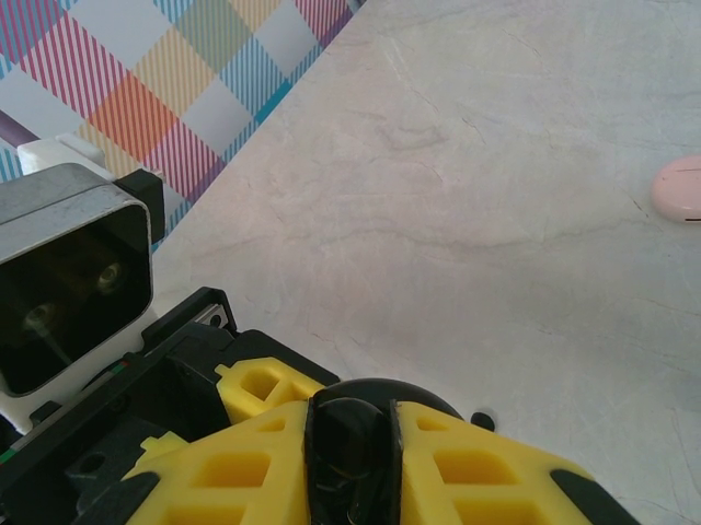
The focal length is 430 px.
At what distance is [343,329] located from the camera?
1.264 ft

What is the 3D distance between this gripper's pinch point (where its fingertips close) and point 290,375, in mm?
47

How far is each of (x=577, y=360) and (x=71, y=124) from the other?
2.057 feet

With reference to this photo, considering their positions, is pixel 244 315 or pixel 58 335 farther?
pixel 244 315

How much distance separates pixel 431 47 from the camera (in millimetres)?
535

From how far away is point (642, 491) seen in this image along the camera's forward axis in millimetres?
231

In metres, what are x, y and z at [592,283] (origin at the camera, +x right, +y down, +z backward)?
(0.172, 0.014, -0.298)

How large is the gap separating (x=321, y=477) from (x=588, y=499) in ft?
0.196

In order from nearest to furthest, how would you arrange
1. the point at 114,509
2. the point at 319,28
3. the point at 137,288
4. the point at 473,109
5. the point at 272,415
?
the point at 114,509
the point at 272,415
the point at 137,288
the point at 473,109
the point at 319,28

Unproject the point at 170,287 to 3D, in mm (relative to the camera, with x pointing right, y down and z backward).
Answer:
(-228, 30, -559)

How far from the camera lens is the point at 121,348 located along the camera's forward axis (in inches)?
5.65

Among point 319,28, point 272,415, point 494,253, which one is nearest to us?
point 272,415

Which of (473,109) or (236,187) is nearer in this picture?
(473,109)

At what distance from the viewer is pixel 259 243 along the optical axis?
0.512m

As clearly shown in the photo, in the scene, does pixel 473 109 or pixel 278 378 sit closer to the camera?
pixel 278 378

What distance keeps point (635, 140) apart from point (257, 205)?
0.405 m

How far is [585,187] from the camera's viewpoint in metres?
0.336

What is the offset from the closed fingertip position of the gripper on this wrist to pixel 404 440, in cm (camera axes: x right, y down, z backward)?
(0.8, -0.6, 2.1)

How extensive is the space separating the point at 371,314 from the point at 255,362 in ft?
0.809

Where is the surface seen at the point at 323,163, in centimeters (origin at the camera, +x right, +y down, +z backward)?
(-2.6, -12.3, -52.5)

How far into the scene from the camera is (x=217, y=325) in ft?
0.560

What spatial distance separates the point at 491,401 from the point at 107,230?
0.880 feet

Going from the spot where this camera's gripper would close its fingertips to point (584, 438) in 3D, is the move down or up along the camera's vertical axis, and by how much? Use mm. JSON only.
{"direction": "down", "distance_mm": 69}

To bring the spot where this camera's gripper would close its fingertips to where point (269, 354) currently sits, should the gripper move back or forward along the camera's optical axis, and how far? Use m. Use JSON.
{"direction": "forward", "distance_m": 0.048}

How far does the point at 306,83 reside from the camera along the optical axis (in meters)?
0.650

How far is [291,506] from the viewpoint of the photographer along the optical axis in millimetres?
59

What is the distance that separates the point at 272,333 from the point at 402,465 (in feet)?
1.212
